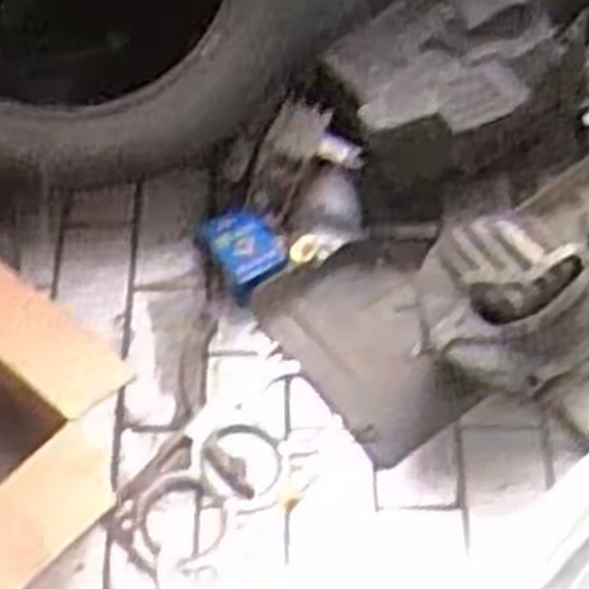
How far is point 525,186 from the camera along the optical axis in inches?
60.92

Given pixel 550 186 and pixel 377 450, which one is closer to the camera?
pixel 377 450

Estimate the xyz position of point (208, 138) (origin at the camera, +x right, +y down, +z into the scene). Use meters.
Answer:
(-0.114, -0.207, 1.490)

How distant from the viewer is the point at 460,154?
1468 millimetres

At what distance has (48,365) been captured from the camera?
1200mm

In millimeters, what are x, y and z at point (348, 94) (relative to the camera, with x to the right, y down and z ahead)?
(71, -264, 1488)

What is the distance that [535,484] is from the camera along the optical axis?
1.34 meters

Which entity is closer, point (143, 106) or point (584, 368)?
point (584, 368)

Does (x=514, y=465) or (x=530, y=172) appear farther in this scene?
(x=530, y=172)

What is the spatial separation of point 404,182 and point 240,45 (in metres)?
0.28

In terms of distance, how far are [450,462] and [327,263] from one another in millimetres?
294

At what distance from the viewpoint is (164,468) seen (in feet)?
4.46

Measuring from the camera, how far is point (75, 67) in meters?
1.82

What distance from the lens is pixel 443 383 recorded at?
1445 millimetres

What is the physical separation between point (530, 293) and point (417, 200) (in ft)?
1.01

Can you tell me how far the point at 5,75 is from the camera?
6.021 ft

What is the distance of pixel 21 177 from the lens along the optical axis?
1468 millimetres

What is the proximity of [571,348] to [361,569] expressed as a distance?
13.70 inches

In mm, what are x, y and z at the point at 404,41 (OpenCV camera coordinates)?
(149, -343, 1526)

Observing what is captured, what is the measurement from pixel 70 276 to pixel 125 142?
188mm

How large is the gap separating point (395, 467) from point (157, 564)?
30.4 centimetres
